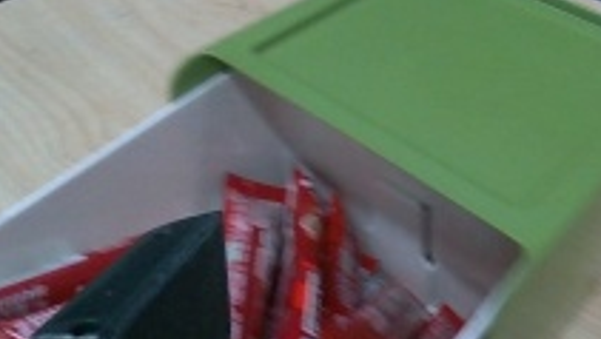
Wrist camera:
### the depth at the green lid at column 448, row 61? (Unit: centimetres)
22.6

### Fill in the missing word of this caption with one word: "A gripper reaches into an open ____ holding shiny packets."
box

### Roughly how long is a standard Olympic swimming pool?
50 metres

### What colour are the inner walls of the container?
The inner walls are a pale greyish white.

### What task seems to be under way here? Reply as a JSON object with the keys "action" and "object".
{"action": "reaching into a container", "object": "small packets"}

